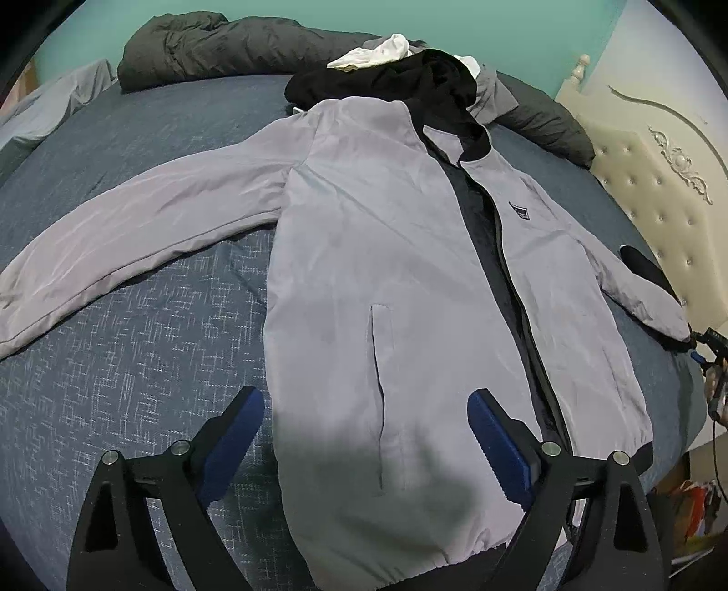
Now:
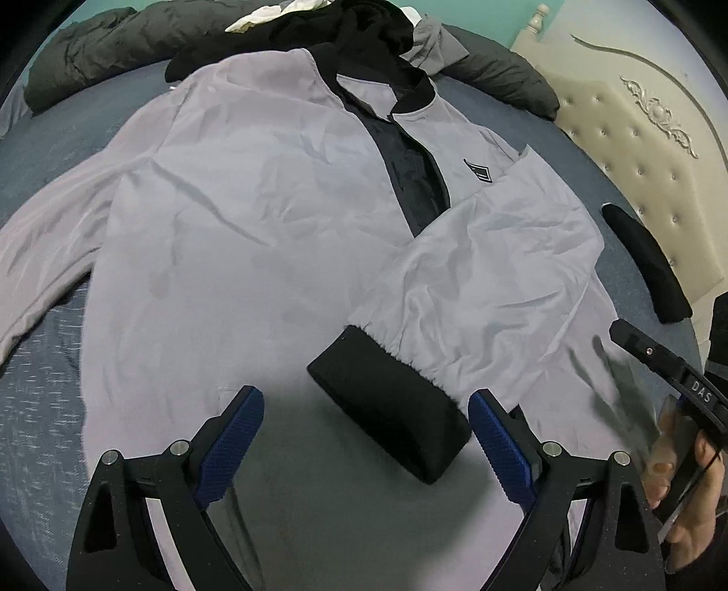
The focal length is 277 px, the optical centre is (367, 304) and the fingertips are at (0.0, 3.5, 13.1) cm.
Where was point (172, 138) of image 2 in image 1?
[315, 152]
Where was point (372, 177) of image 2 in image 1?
[449, 207]
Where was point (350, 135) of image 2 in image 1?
[434, 175]
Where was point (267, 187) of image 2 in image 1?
[389, 202]
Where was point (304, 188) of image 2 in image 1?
[411, 207]
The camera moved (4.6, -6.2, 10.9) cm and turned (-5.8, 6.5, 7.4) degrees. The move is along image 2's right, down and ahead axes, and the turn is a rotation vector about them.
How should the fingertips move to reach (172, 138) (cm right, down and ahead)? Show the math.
Match in image 1: (315, 152)
Lens distortion: too large to triangulate
Estimated depth ~ 15.8 cm
Right of the camera ~ -16.5 cm
Down from the camera ~ -14.0 cm
From the fingertips = (right, down, depth) - fingertips = (-16.5, -14.0, 15.8) - (0.0, 3.5, 13.1) = (-16.5, -17.5, 2.7) cm
Is that point where the fingertips would close? no
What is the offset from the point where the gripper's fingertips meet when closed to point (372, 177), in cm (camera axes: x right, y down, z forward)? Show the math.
Match in image 1: (449, 207)
Lens distortion: too large to triangulate
Estimated depth ~ 21.6 cm
Right of the camera ~ 0.4 cm
Down from the camera ~ -10.7 cm
From the fingertips = (right, down, depth) - fingertips = (0.4, -10.7, 21.6) - (0.0, 3.5, 13.1) = (0.4, -14.2, 8.5) cm
Is that point where the fingertips would close? no
